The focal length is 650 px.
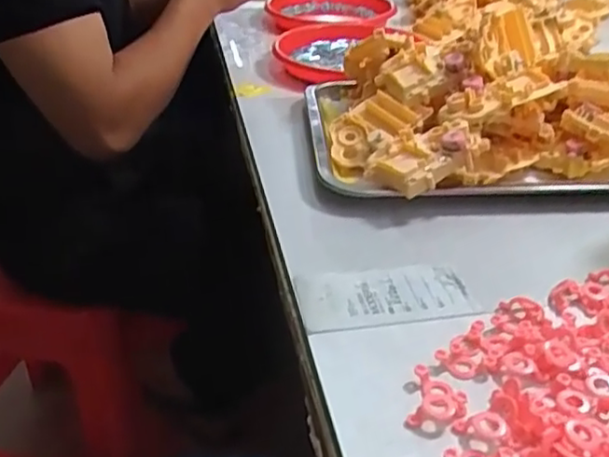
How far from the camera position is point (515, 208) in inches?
21.69

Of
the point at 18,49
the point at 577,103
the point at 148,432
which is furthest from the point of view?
the point at 148,432

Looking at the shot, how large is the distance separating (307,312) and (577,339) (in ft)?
0.556

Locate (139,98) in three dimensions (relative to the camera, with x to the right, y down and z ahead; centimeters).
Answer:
(-19.1, -15.0, 75.2)

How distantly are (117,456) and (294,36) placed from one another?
0.840 metres

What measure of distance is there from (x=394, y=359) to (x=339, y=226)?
178mm

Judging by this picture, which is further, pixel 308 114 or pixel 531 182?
pixel 308 114

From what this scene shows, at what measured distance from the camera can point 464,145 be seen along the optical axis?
0.537m

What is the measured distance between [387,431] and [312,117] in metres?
0.415

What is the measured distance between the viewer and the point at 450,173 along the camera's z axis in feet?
1.760

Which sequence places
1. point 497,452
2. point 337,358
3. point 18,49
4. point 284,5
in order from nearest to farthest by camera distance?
point 497,452 < point 337,358 < point 18,49 < point 284,5

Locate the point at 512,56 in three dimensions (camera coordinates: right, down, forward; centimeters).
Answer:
(19.7, -16.3, 61.5)

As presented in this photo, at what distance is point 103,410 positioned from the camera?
1208 millimetres

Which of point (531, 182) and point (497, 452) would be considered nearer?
point (497, 452)

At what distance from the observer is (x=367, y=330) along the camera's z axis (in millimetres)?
423

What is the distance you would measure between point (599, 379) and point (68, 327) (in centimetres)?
76.4

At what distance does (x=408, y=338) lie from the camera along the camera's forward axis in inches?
16.36

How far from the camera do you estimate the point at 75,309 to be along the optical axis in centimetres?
93.3

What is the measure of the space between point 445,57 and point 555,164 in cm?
14.7

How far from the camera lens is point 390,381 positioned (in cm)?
38.1

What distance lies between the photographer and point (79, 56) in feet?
2.296

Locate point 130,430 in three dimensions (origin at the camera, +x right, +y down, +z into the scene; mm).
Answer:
(-326, 377, 1225)

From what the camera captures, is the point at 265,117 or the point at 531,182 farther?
the point at 265,117
